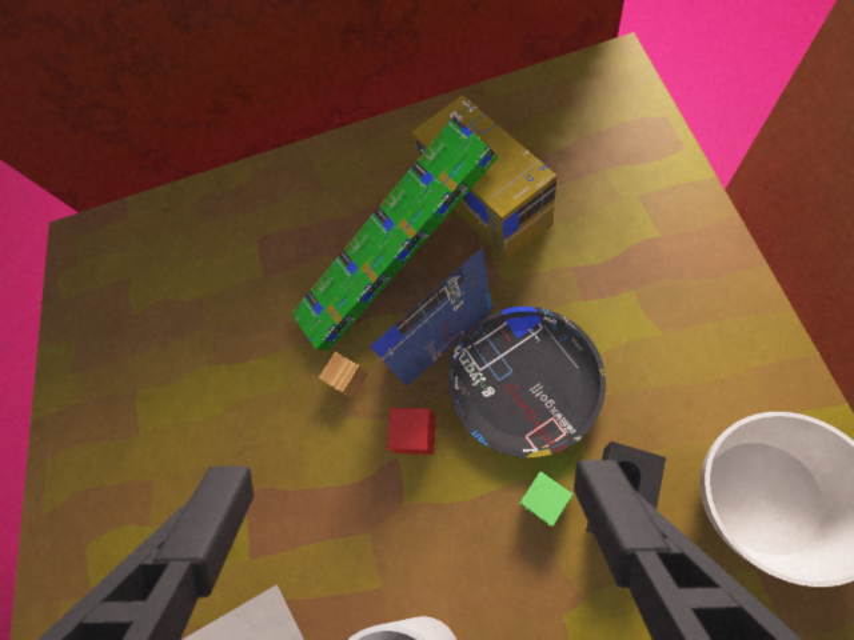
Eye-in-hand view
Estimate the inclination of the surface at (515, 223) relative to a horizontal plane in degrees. 90 degrees.
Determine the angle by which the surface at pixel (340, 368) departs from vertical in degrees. 90 degrees.
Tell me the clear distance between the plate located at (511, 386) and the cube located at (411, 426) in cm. 1.8 cm.
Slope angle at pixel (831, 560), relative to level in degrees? 76 degrees.
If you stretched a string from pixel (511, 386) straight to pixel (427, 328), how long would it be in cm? 9.8 cm.
